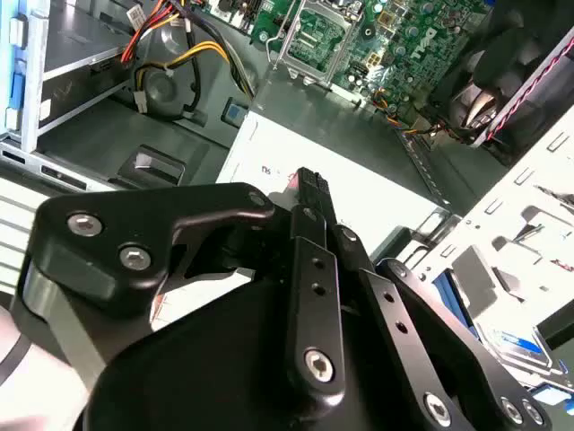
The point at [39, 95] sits 19.0 cm from the camera.
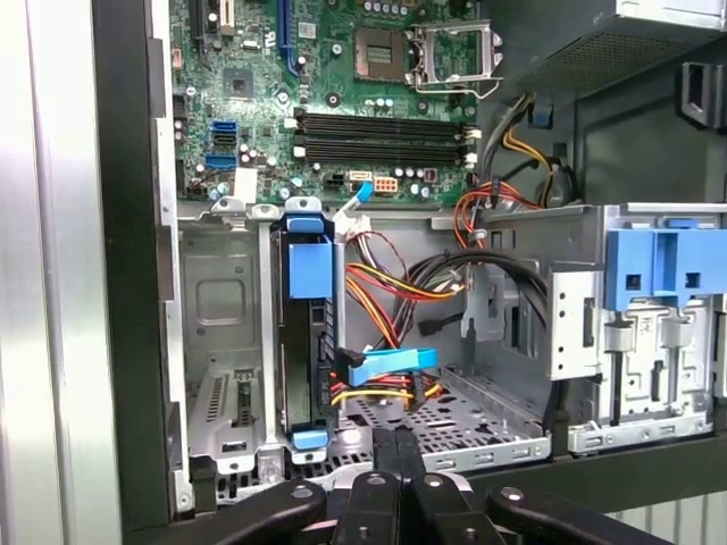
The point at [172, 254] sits 19.0 cm from the camera.
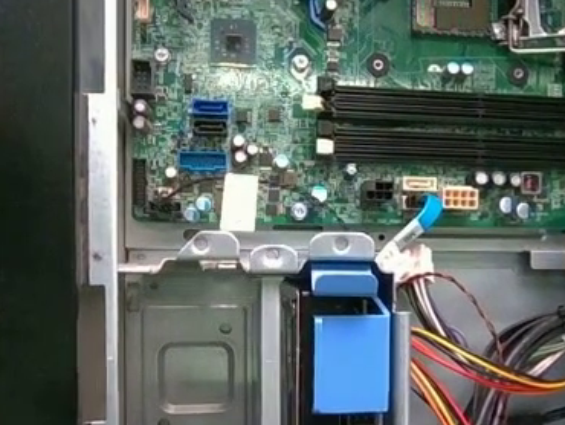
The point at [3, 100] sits 13.8 cm from the camera.
